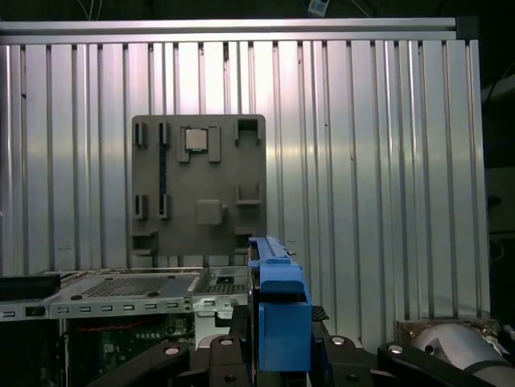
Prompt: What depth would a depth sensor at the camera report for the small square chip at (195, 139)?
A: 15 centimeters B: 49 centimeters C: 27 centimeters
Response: B

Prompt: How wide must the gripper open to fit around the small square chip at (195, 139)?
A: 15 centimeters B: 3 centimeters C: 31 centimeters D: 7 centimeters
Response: B

